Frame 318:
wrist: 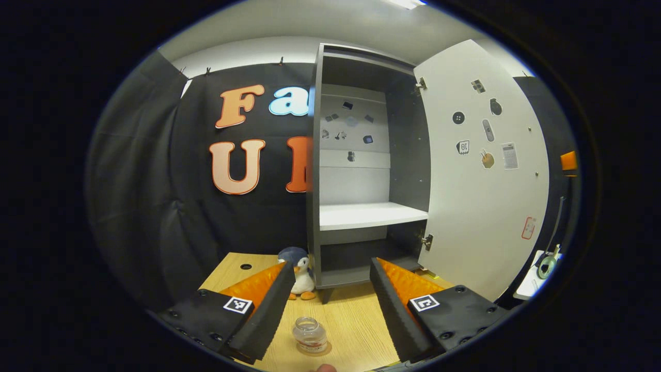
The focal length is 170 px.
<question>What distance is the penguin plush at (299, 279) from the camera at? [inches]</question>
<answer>about 18.2 in</answer>
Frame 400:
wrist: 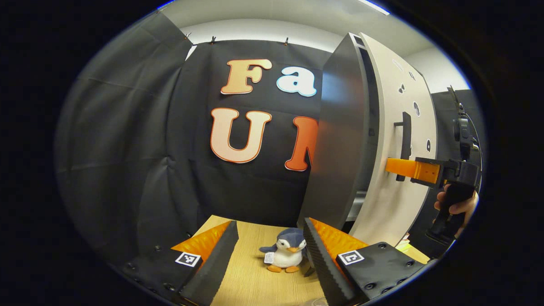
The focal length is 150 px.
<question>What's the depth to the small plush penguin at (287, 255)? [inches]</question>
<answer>about 14.2 in</answer>
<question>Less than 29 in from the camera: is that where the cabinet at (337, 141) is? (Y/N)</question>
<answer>Y</answer>
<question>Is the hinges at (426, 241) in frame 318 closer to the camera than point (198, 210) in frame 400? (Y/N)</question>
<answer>Y</answer>
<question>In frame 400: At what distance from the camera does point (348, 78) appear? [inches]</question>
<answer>about 12.7 in</answer>
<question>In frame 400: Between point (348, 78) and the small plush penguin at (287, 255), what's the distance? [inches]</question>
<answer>about 25.5 in</answer>
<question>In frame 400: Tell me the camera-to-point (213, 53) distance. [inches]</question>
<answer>about 27.7 in</answer>
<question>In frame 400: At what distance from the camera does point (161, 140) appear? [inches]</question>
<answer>about 23.8 in</answer>
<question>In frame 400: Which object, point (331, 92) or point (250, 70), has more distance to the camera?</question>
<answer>point (250, 70)</answer>
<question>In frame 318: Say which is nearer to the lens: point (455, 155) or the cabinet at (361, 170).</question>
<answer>point (455, 155)</answer>
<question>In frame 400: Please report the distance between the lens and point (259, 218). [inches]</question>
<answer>about 29.7 in</answer>
